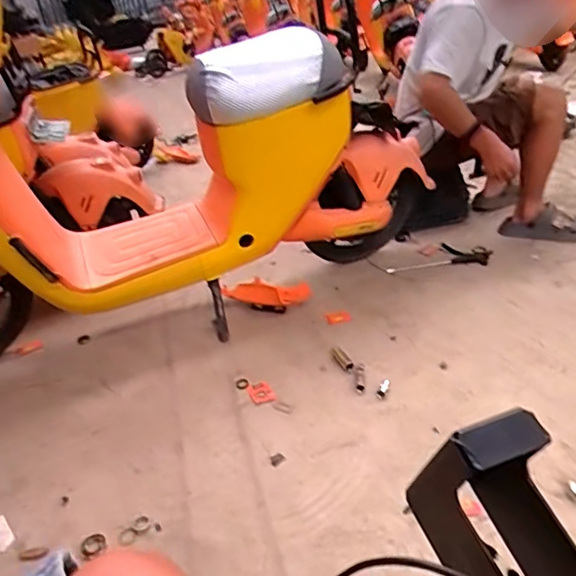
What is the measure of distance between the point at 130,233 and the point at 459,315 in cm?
96.3

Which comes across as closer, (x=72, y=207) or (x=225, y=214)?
(x=225, y=214)

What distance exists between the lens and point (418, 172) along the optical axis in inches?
65.62

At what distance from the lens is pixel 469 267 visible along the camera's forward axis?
1.734 meters

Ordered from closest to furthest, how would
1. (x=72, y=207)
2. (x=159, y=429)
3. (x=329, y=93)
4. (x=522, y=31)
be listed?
(x=159, y=429)
(x=329, y=93)
(x=72, y=207)
(x=522, y=31)

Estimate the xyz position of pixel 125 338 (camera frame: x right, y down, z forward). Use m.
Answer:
(-0.489, 0.151, 1.542)

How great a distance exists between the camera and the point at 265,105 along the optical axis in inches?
51.21

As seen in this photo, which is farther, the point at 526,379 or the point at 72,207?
the point at 72,207

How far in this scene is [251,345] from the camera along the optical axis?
1439 millimetres

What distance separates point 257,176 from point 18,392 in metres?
0.830

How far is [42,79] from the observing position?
2.413 m

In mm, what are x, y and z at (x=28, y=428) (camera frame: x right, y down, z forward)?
(-622, 337, 1224)

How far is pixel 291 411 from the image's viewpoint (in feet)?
3.879

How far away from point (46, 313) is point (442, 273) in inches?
50.88

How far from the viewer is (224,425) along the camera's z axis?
1169mm

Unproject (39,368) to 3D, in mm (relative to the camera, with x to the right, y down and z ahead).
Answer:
(-668, 218, 1375)

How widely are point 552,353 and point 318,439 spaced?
0.634 meters

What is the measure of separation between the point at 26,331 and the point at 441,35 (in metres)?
1.606

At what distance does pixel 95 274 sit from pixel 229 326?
0.418 m

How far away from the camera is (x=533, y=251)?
1.783m

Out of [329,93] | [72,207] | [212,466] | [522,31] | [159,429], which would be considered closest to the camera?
[212,466]

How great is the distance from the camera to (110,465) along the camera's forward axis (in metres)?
1.086
